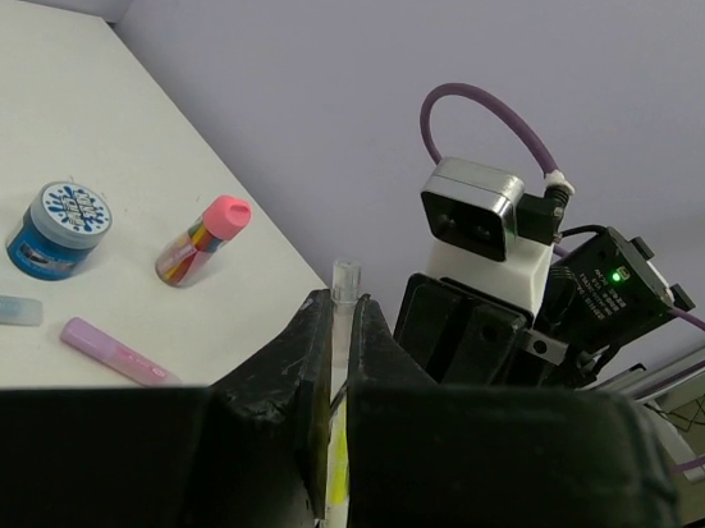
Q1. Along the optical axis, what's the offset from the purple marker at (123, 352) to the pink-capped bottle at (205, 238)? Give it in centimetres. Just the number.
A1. 7.6

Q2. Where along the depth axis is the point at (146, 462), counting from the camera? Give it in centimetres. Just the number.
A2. 3.2

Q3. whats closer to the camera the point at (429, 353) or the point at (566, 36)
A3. point at (429, 353)

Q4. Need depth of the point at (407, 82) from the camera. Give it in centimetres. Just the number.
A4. 73.9

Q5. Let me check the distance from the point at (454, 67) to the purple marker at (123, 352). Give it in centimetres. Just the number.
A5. 56.7

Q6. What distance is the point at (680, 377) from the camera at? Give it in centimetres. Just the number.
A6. 71.8

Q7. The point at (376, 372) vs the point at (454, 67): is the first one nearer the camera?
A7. yes

